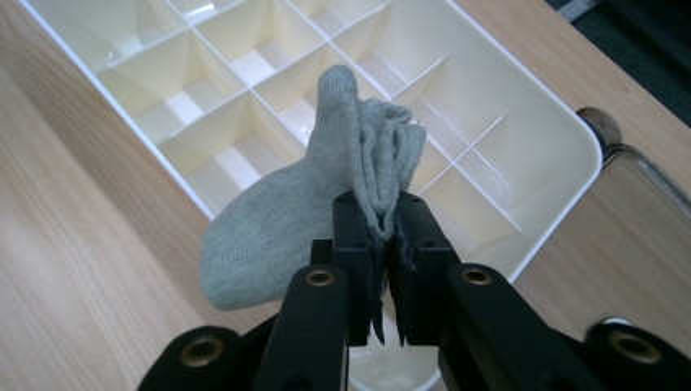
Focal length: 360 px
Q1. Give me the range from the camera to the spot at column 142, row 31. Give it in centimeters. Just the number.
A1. 25.9

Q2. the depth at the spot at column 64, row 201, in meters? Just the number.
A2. 0.217

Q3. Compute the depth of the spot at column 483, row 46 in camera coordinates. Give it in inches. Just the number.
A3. 8.8

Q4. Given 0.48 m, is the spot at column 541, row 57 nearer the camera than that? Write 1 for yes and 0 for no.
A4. 1

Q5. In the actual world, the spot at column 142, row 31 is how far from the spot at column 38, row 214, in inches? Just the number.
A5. 5.7

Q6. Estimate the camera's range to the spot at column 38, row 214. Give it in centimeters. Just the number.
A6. 21.2

